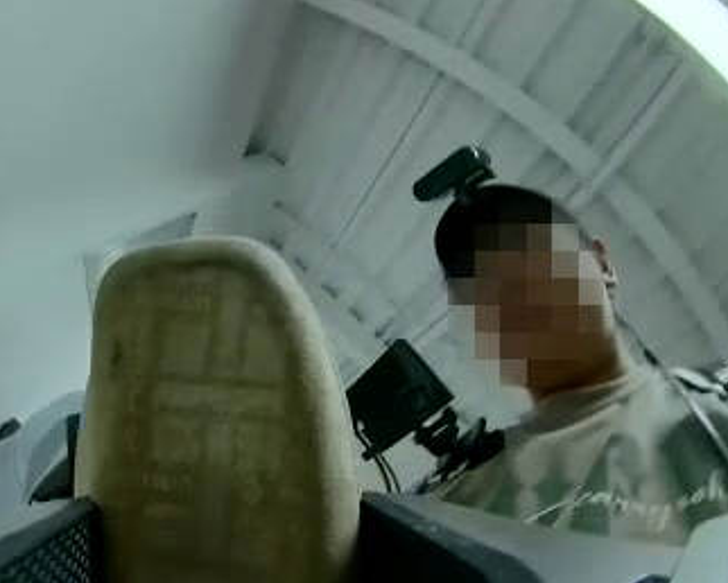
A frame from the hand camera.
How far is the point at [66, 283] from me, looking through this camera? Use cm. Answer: Close to 97.5 centimetres.
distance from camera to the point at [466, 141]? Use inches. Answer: Maybe 62.4 inches.
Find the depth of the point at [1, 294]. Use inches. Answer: 28.1 inches.
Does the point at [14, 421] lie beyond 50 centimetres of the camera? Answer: yes
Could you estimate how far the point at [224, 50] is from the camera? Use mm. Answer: About 1238 millimetres from the camera.
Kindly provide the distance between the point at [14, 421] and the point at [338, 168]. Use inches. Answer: roughly 87.2 inches
